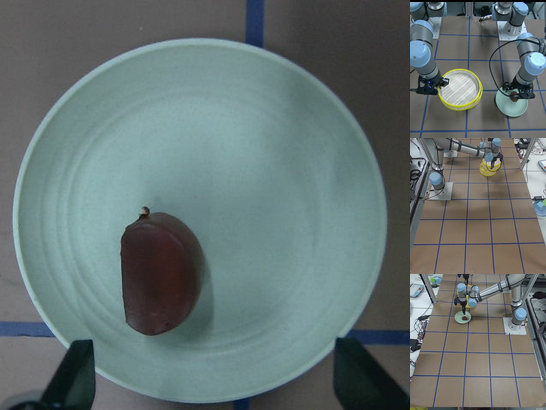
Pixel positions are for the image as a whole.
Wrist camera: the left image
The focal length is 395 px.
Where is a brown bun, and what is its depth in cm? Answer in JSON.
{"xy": [160, 273], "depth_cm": 19.7}
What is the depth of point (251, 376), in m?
0.229
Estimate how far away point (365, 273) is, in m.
0.214
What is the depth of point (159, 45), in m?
0.196
